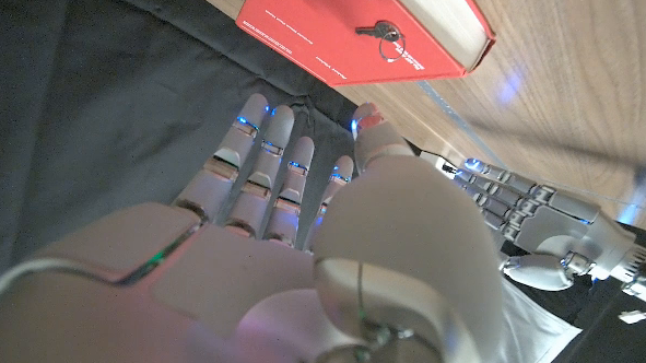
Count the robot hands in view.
Two robot hands
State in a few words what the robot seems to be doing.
Reaching toward items on a table
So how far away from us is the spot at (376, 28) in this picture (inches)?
About 7 in
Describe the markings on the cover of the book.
The red cover has small lines of white printed text.
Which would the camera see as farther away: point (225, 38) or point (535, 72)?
Point (225, 38)
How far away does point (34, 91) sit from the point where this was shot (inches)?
About 13 in
